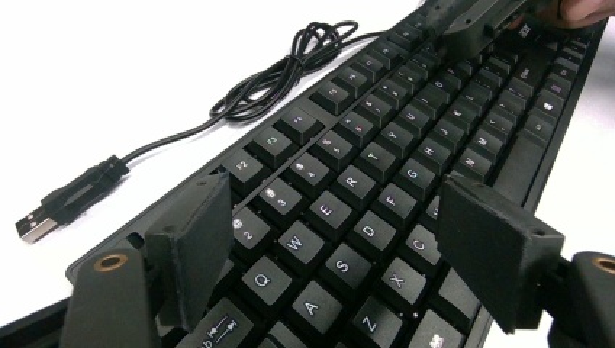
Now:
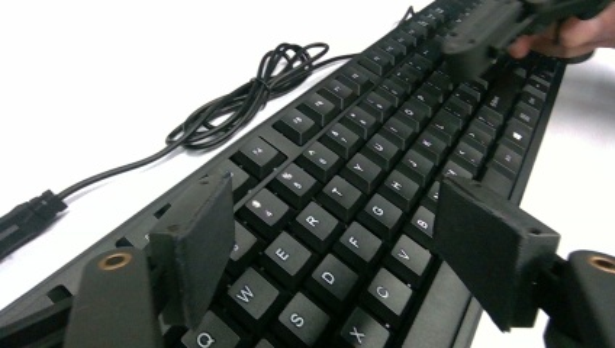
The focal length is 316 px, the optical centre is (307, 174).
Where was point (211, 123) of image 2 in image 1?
[250, 98]
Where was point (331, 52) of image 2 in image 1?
[360, 31]
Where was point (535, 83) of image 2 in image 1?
[568, 55]
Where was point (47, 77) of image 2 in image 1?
[99, 59]
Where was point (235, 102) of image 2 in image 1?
[272, 77]
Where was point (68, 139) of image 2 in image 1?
[123, 113]
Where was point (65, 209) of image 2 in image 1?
[128, 173]
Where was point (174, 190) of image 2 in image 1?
[225, 154]
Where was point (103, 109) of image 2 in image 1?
[151, 86]
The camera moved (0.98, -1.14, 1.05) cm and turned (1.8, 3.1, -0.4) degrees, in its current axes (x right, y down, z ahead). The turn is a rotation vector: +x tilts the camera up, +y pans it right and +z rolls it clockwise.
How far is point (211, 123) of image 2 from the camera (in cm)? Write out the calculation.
Match in image 1: (250, 98)
Lens distortion: small
Without the rotation = (250, 98) rotated by (-1.8, -3.1, 0.4) degrees = (233, 107)
Disparity in x = 233 − 211 = 22 px
Pixels from centre = 233 − 307 = -74 px
Depth = (focal length × move right − pixels from centre × move ahead) / disparity = (316 × 0.98 − (-74) × 1.05) / 22 = (309.68 − (-77.7)) / 22 = 387.38 / 22 = 17.6 cm
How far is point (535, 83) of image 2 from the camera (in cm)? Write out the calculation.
Match in image 1: (568, 55)
Lens distortion: small
Without the rotation = (568, 55) rotated by (-1.8, -3.1, 0.4) degrees = (539, 72)
Disparity in y = 72 − 83 = -11 px
Pixels from centre = 72 − 174 = -102 px
Depth = (focal length × move down − pixels from centre × move ahead) / disparity = (316 × (-1.14) − (-102) × 1.05) / (-11) = (-360.24 − (-107.1)) / (-11) = -253.14 / (-11) = 23.0 cm
